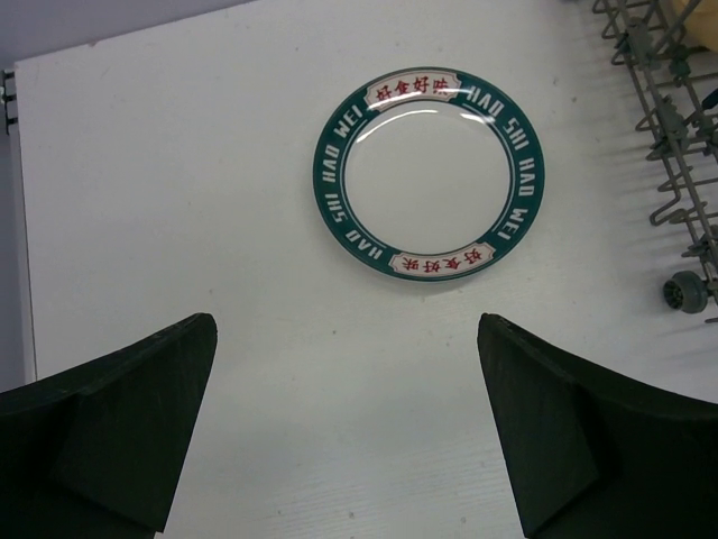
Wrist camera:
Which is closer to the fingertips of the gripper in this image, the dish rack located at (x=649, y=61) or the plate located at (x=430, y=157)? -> the plate
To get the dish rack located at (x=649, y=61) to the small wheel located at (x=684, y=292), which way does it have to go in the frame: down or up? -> down
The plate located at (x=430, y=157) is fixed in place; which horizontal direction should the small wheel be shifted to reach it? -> left
